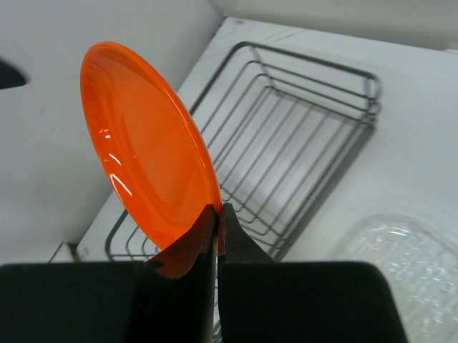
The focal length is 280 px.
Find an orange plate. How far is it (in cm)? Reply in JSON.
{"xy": [148, 143], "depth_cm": 19.5}
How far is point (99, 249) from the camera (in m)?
0.661
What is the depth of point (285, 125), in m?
0.472
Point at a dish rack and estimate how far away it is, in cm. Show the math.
Pixel: (285, 118)
Edges: (207, 83), (340, 178)
Apparent span = sqrt((340 - 207)**2 + (178 - 83)**2) = 163 px
Real span ~ 25.5 cm
Depth = focal length * real span / apparent span = 280 * 25.5 / 163 = 43.8 cm
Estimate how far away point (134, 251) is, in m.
0.585
